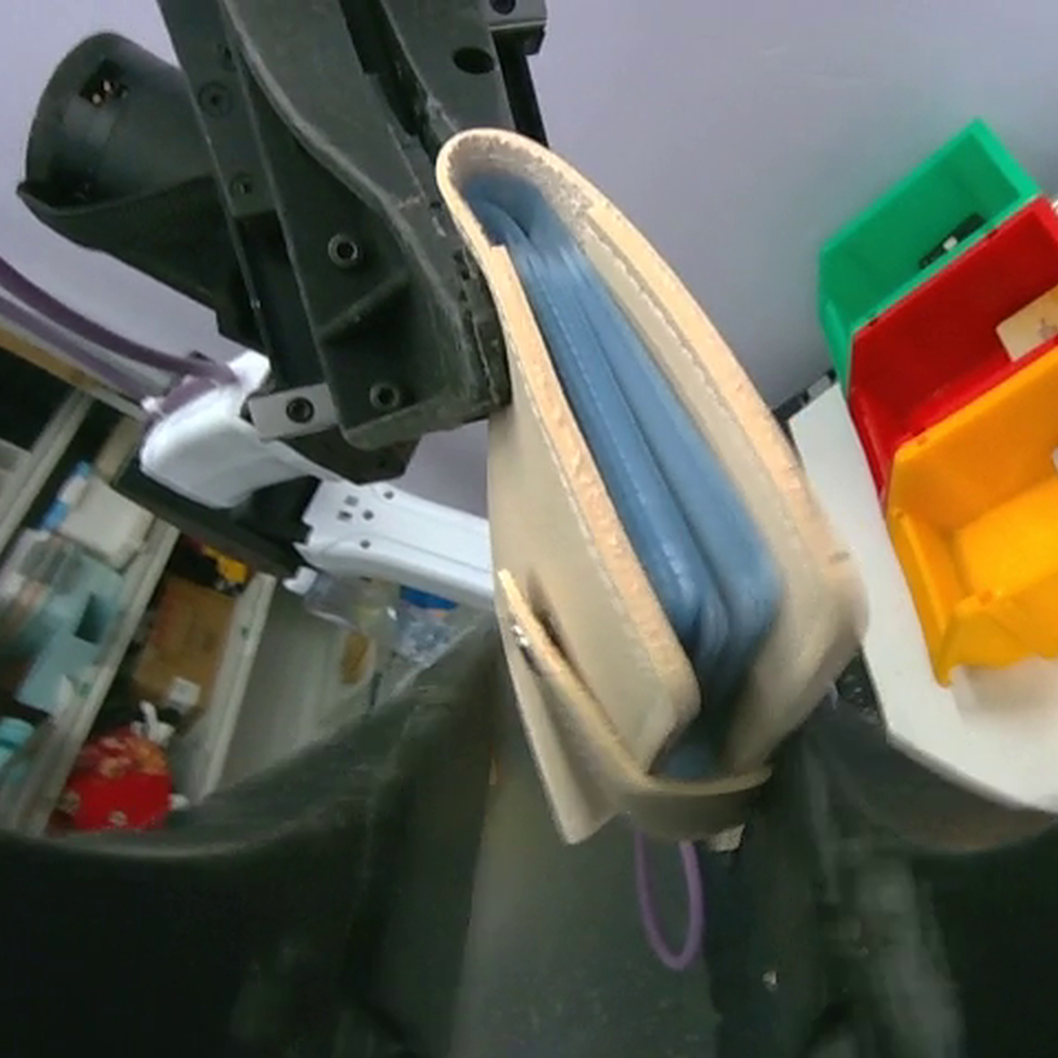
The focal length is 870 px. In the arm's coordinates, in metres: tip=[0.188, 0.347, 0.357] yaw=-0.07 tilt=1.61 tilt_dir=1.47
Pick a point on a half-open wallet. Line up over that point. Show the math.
Half-open wallet: at (679, 596)
Where the gripper would land: (618, 648)
Gap right in the image ≈ 0.044 m
Gap up in the image ≈ -0.033 m, ignoring height (the point only appears above the landing spot because of the viewpoint)
Image right, in the arm's axes = (cos(yaw), sin(yaw)) = (cos(-0.07), sin(-0.07)) = (0.998, -0.070)
Image up, in the arm's axes = (-sin(yaw), cos(yaw)) = (0.070, 0.998)
Move = gap right · image right + gap up · image up = 0.044 · (0.998, -0.070) + (-0.033) · (0.070, 0.998) = (0.042, -0.036) m
New position = tip + move = (0.188, 0.347) + (0.042, -0.036) = (0.230, 0.311) m
Length of the move = √(0.042² + (-0.036)²) = 0.055 m
Lined up already (within 0.02 m)? 0.055 ≥ 0.02, so no
